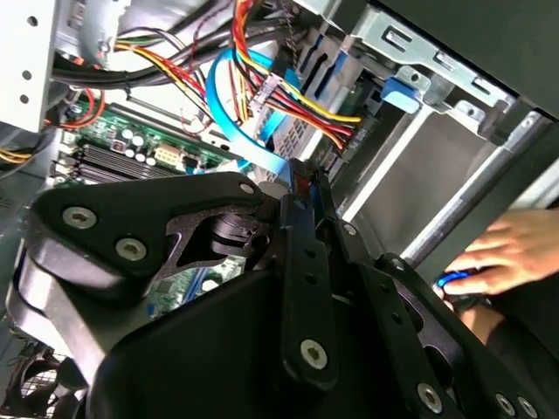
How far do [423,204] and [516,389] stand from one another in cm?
15.4

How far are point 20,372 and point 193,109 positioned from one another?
0.908 ft

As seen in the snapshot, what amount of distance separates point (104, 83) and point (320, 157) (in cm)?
15.2

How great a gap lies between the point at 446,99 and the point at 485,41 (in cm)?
3.5

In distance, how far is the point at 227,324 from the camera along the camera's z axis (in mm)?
72

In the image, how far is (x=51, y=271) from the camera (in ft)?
0.224

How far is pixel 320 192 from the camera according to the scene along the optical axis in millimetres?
146

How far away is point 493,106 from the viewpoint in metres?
0.158

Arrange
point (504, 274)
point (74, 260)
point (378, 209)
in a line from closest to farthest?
point (74, 260) → point (378, 209) → point (504, 274)

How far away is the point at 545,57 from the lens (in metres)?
0.137

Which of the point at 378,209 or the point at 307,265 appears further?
the point at 378,209

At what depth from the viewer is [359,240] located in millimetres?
126

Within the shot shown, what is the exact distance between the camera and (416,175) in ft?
0.802

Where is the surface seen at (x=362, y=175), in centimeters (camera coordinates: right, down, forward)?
(4.4, -1.7, 18.3)

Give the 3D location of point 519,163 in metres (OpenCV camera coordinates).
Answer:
(0.115, -0.021, 0.164)

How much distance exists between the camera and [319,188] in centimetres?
14.8
